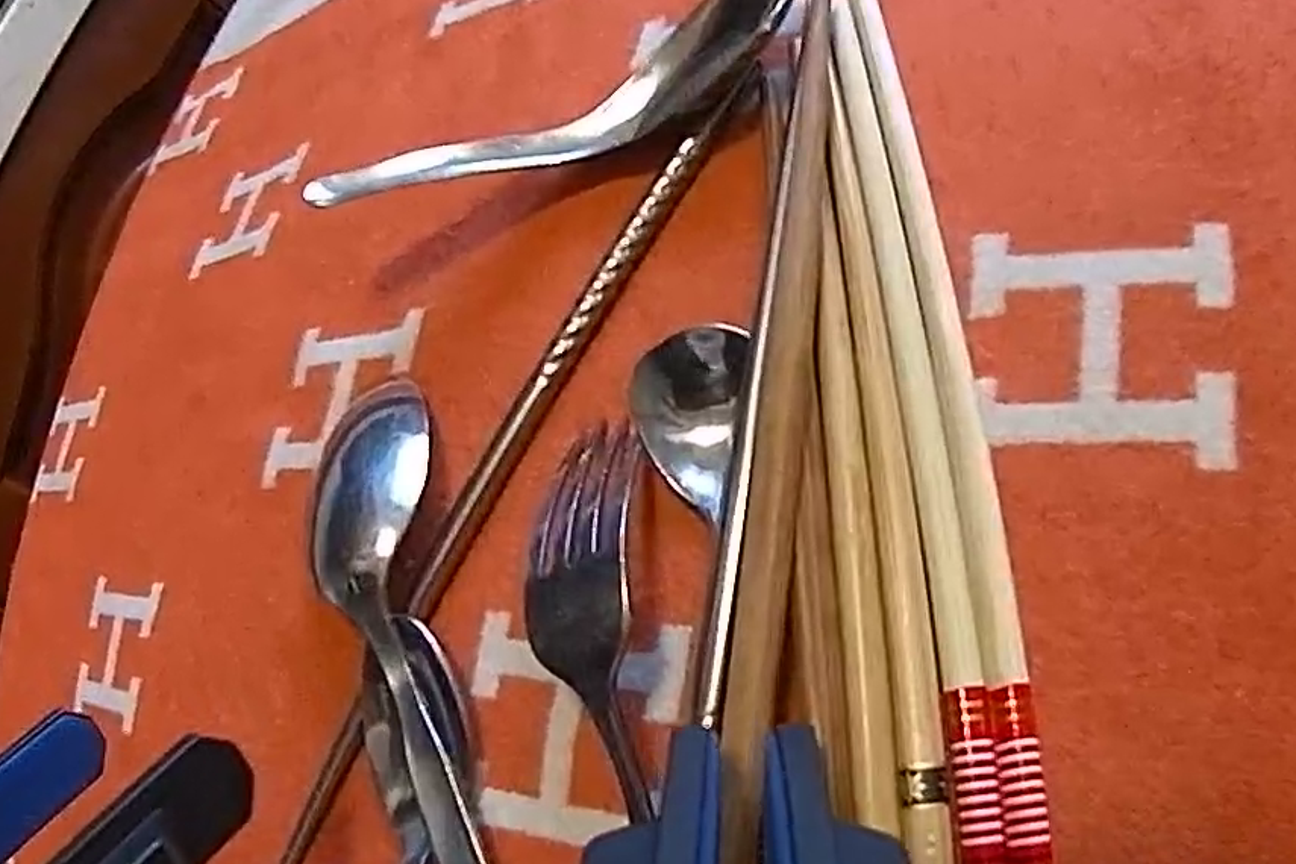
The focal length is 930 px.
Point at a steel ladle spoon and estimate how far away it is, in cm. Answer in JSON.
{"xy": [704, 53], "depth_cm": 18.4}
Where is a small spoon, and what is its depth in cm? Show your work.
Pixel: (698, 414)
Endpoints: (671, 488), (697, 327)
Span in the image = √((697 − 671)² + (488 − 327)²) = 163 px
True span ≈ 2.9 cm
Distance = focal length × true span / span in the image = 930 × 2.9 / 163 = 16.5 cm
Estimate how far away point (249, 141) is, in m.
0.290
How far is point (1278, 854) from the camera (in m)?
0.107
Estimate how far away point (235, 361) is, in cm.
24.3
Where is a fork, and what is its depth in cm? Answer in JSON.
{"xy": [584, 588], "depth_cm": 14.8}
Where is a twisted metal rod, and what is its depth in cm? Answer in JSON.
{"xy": [569, 361], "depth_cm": 18.4}
